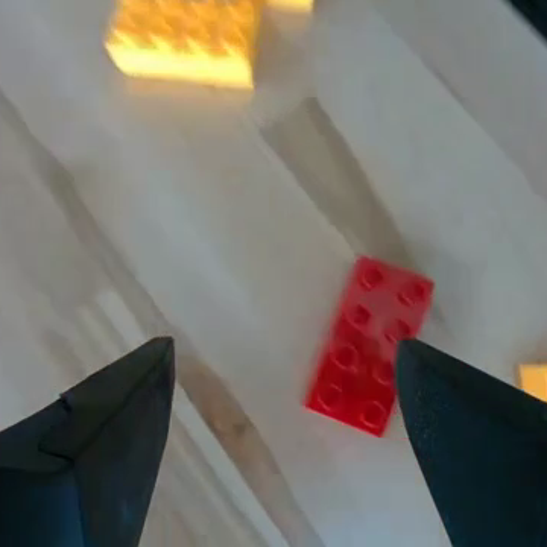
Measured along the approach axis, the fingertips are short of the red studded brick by 75 millimetres.
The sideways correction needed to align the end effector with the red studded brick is 37 millimetres right.
